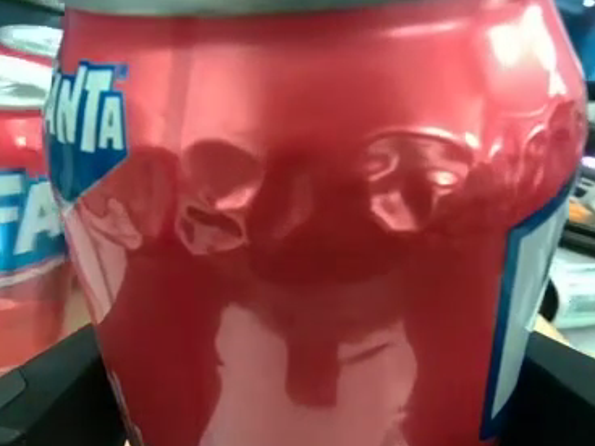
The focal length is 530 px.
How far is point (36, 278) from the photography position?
0.177 metres

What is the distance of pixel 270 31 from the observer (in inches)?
1.94

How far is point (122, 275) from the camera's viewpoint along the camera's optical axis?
60 millimetres

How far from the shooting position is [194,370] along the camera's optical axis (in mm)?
61

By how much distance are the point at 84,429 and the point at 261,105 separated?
56 mm

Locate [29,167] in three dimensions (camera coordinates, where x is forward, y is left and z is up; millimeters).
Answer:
(157, 85, 18)

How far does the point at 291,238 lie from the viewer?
0.172 ft

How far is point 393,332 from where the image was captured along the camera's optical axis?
58mm

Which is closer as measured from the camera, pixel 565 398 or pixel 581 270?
pixel 565 398

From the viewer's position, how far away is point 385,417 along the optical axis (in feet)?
0.206

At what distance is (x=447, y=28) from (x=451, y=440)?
50mm

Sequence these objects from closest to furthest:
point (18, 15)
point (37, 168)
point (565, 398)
point (565, 398) → point (37, 168) → point (18, 15)

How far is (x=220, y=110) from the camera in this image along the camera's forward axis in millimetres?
50

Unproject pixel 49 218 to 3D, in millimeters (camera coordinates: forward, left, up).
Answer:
(170, 85, 1)

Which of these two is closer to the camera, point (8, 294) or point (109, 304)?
point (109, 304)

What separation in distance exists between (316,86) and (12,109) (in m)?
0.138

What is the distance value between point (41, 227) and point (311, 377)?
0.142 meters

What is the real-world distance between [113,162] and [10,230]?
131 mm

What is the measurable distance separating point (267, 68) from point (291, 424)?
0.040 meters

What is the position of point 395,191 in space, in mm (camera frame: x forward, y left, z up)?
(52, -9, 3)

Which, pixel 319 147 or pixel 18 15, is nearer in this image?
pixel 319 147

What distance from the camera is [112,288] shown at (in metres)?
0.062

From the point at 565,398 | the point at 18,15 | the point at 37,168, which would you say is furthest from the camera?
the point at 18,15
